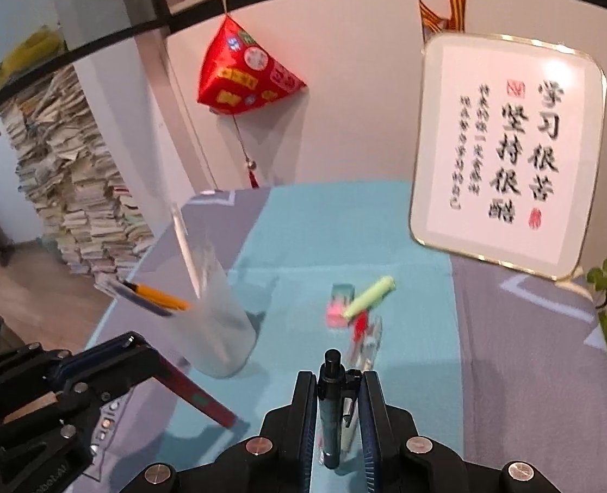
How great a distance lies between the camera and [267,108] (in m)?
0.663

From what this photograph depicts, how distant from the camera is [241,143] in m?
0.739

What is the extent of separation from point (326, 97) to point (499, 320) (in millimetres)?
522

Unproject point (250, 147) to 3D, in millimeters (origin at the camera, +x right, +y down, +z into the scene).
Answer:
(-123, -228, 741)

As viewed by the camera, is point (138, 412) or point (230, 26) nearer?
point (138, 412)

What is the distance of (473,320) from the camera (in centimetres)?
26.9

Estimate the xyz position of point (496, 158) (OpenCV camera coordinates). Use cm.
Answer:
(18.8, -9.4, 28.6)

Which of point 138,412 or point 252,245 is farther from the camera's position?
point 252,245

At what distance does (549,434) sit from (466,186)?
0.808 ft

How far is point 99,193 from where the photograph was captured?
41.00 inches

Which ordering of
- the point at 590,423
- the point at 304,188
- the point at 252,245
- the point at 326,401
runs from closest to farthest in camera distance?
the point at 326,401
the point at 590,423
the point at 252,245
the point at 304,188

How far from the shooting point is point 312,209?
1.513 feet

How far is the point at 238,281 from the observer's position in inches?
15.01

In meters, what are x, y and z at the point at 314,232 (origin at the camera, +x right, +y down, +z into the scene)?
(0.013, -0.017, 0.418)

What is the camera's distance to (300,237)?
417 mm

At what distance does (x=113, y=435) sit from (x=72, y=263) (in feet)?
5.284

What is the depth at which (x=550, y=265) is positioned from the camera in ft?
0.898

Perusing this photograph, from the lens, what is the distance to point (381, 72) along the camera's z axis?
0.549 m

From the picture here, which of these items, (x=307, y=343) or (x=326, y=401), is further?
(x=307, y=343)

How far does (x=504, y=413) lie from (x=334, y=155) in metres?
0.601

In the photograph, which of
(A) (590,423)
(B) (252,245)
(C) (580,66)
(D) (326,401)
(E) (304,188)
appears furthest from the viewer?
(E) (304,188)

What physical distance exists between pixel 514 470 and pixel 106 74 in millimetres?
884
